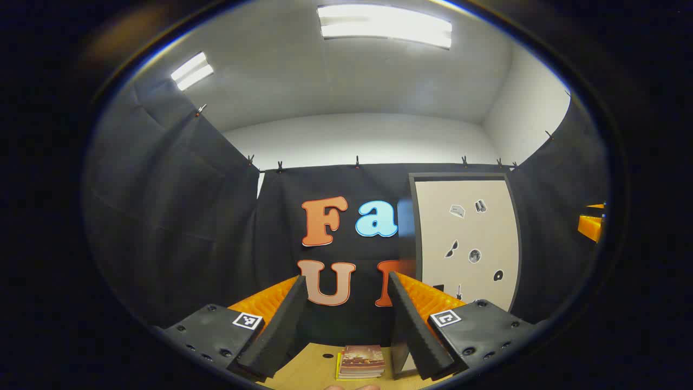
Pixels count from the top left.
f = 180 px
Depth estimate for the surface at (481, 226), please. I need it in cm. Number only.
34.9

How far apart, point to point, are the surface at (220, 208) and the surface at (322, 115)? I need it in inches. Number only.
79.7

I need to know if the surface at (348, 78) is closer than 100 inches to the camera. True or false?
True

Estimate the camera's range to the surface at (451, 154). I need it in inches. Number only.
66.1

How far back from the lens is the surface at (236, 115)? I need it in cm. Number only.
194.0

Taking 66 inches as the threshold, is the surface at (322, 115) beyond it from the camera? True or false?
True

